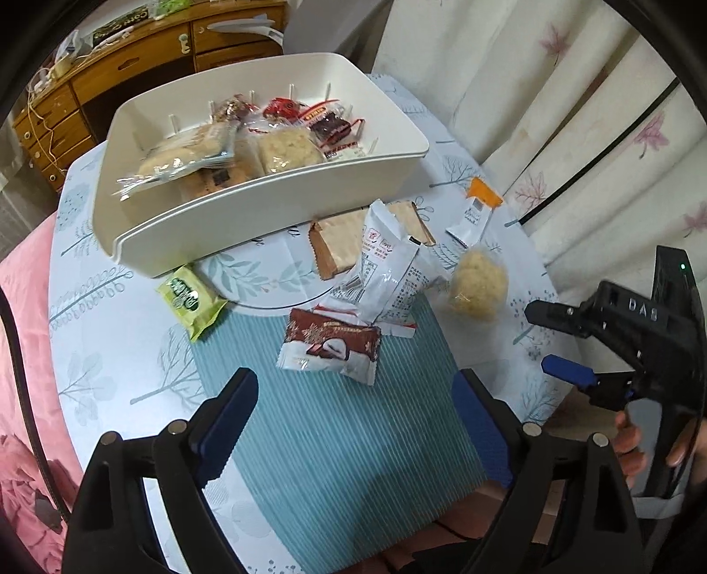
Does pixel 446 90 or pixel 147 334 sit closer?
pixel 147 334

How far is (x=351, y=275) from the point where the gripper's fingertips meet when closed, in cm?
12.2

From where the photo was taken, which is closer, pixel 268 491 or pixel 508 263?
pixel 268 491

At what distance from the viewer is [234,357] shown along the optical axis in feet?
0.725

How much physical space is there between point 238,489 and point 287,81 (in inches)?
19.47

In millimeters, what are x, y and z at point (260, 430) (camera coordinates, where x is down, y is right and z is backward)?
(113, -80, -207)

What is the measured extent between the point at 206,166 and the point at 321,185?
10.9cm

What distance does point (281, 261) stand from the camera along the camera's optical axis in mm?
256

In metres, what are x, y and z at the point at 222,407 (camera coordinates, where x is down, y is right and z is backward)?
(0.037, -0.045, -0.081)

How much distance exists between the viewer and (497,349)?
275 mm

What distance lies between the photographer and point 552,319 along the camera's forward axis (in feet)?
0.469

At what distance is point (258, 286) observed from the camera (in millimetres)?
244

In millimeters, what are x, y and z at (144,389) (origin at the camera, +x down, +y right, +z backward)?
(85, -196, -192)

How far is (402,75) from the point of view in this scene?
40.9 cm

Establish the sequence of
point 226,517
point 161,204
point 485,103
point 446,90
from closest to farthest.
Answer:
point 226,517 < point 161,204 < point 485,103 < point 446,90

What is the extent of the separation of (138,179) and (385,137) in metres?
0.270

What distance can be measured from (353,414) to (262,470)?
0.098 meters

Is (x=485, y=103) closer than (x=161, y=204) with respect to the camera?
No

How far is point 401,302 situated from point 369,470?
154mm

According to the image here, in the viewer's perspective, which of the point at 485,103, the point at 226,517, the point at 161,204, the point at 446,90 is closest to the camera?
the point at 226,517

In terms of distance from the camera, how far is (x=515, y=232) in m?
0.337

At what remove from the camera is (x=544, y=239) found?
320 millimetres

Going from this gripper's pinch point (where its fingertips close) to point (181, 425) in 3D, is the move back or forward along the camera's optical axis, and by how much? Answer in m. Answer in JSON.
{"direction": "back", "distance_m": 0.062}

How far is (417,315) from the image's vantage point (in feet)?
0.873

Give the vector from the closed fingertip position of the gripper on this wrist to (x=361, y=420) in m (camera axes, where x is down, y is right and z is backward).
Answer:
(0.073, 0.008, -0.096)

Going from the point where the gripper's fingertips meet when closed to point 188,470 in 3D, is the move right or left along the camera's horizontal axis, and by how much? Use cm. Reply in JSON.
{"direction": "left", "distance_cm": 4.4}

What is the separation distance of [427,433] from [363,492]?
8.2 centimetres
